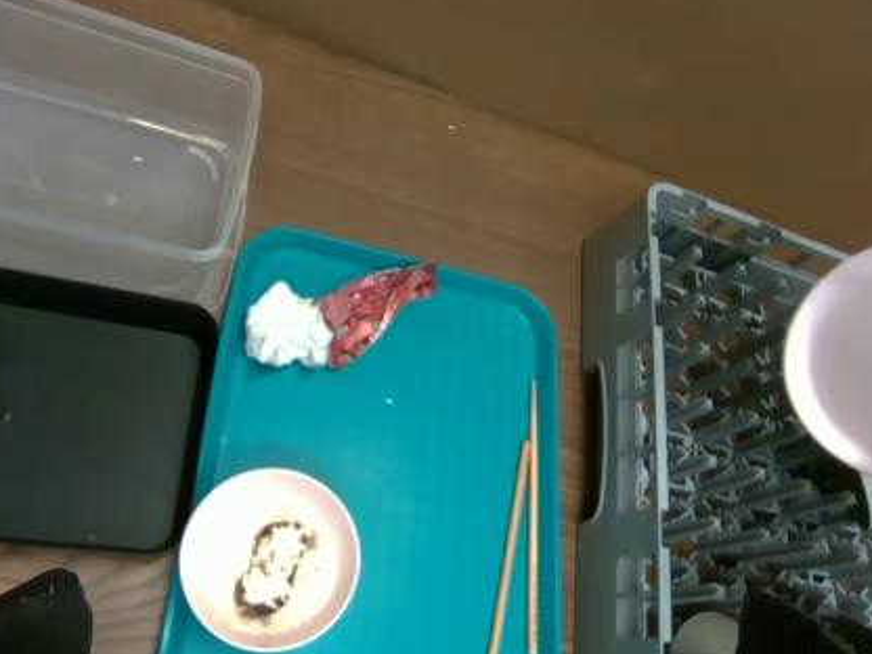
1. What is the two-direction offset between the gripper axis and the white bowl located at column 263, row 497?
11.0 centimeters left / 22.5 centimeters down
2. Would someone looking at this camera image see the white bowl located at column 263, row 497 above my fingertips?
yes
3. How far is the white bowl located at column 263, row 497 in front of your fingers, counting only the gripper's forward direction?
32.4 centimeters
